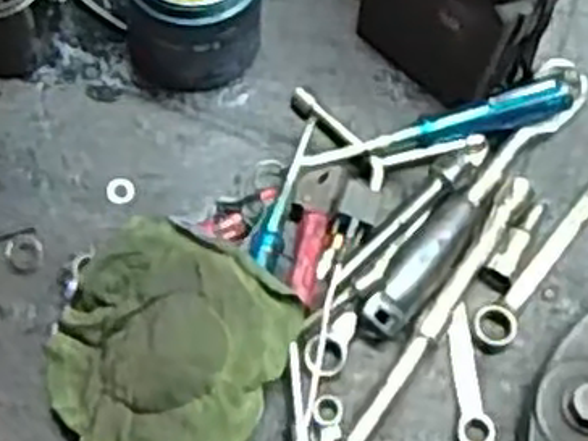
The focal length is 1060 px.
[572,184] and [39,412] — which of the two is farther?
[572,184]

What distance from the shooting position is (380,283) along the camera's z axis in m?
0.670

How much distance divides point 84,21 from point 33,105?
0.074 metres

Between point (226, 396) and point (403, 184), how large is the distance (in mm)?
198

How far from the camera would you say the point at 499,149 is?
724 millimetres

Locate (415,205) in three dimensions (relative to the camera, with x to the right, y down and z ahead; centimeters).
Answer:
(7.9, -1.0, 69.1)

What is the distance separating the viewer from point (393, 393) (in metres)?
0.647

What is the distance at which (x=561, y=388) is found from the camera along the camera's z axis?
24.96 inches

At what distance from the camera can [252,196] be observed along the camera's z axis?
0.702m

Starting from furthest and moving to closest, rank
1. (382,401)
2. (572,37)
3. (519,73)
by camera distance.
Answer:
(572,37) → (519,73) → (382,401)

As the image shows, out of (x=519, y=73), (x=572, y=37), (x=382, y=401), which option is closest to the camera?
(x=382, y=401)

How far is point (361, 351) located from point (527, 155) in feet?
0.612

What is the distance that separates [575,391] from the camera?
63.2 centimetres

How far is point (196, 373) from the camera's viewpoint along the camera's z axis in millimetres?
615

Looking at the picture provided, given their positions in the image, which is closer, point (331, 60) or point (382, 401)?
point (382, 401)

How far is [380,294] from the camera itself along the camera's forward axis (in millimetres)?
667

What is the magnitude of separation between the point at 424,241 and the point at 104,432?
0.768ft

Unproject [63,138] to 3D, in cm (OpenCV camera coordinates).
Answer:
(-16.2, -5.8, 73.6)

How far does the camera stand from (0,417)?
0.655m

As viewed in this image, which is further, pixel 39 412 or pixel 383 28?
pixel 383 28

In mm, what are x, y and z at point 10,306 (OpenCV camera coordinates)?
(-186, 56, 688)

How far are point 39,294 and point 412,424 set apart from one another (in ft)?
0.833

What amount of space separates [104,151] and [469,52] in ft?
0.845
